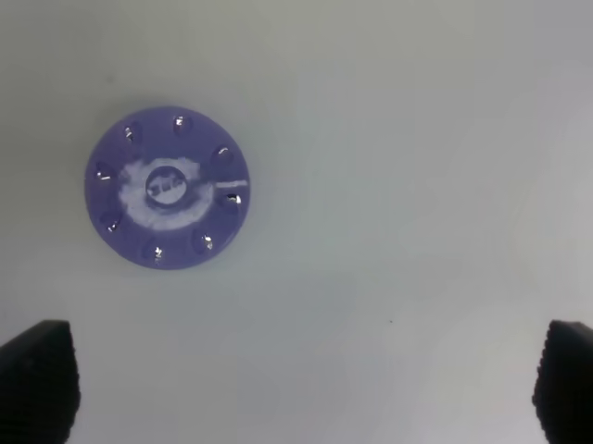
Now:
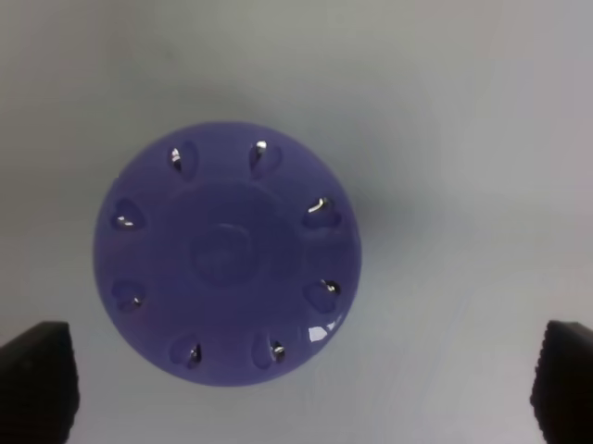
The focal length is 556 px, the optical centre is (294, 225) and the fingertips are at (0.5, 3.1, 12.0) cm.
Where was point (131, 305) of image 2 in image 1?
[112, 227]
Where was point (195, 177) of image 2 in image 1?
[142, 143]
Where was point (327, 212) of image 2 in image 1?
[225, 153]
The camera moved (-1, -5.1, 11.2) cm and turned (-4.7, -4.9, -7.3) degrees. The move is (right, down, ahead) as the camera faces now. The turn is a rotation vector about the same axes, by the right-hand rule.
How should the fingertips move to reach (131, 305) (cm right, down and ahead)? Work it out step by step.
Same point in image 1: (112, 227)
Lens distortion: small
Corrected for the turn = (112, 227) rotated by (4.7, 4.9, 7.3) degrees = (167, 162)
Parallax in y = 162 - 305 = -143 px
Pixels from centre = 162 - 225 = -63 px
Depth = (focal length * move down - pixels from centre * move ahead) / parallax = (556 * (-5.1) - (-63) * 11.2) / (-143) = (-2835.6 - (-705.6)) / (-143) = -2130 / (-143) = 14.9 cm
Right of the camera = (x - centre x) * depth / focal length = (131 - 294) * 14.9 / 556 = -4.4 cm
Down from the camera = (y - centre y) * depth / focal length = (305 - 225) * 14.9 / 556 = 2.1 cm
From the fingertips = (right, down, depth) - fingertips = (-4.4, 2.1, 14.9) - (0.5, 3.1, 12.0) = (-4.9, -1.0, 2.9) cm
Between the fingers? no
